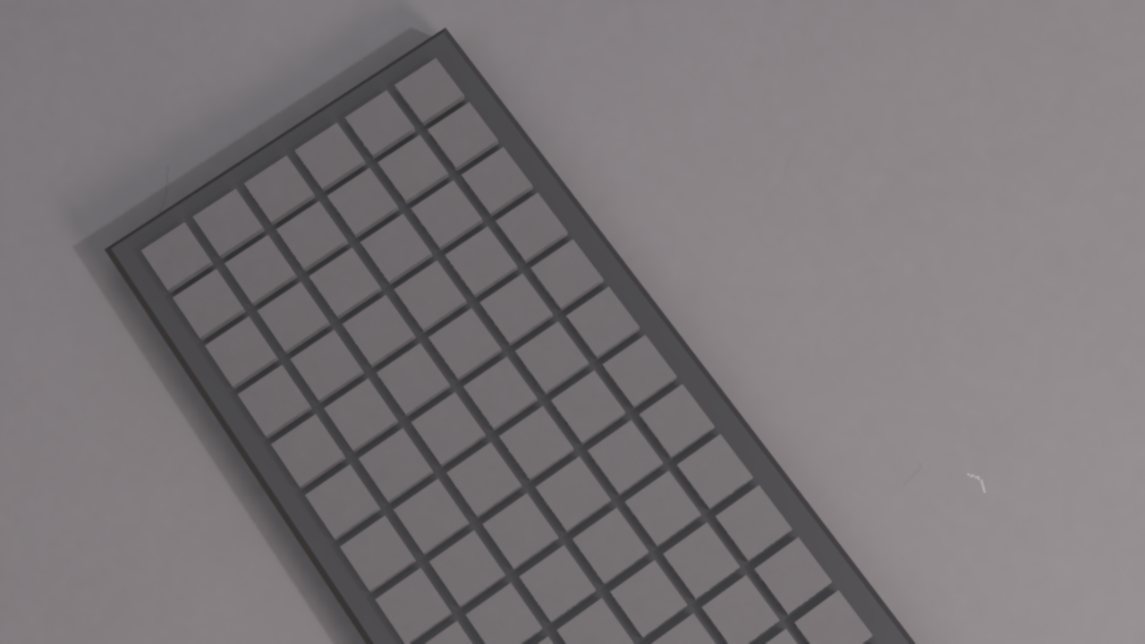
How far does the spot at (228, 350) lie from the point of view of this shot? Use a full sentence.
In camera coordinates, the spot at (228, 350) has a depth of 52.7 centimetres.
Depth to the spot at (524, 131), please. Use a full sentence.
The distance from the camera to the spot at (524, 131) is 55.0 centimetres.
how far away is the spot at (62, 546) from the spot at (524, 131)
Use a full sentence.
Between the spot at (524, 131) and the spot at (62, 546), the distance is 19.3 centimetres.
